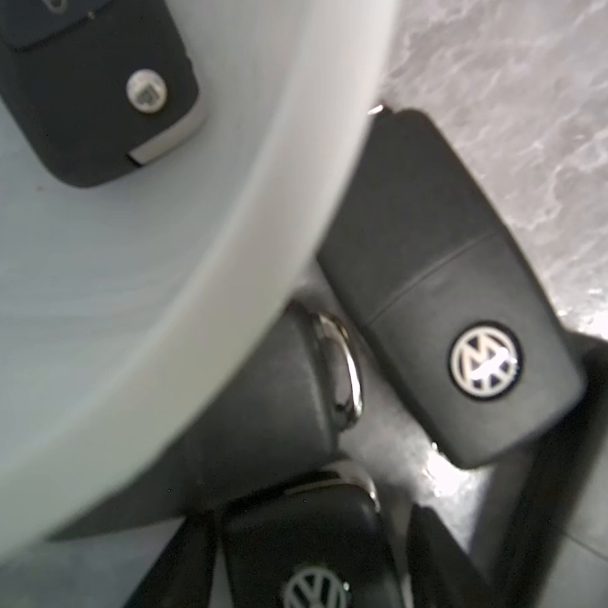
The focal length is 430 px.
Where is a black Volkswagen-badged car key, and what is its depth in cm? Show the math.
Position in the image: (307, 551)
Edges: (231, 591), (392, 561)
Size in the image = √((392 - 231)² + (591 - 561)²) = 164 px
Actual size ≈ 2.9 cm
Depth = focal length · actual size / size in the image = 430 · 2.9 / 164 = 7.6 cm
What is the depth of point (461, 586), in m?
0.070
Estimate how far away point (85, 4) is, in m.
0.075
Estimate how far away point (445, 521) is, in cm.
9.5
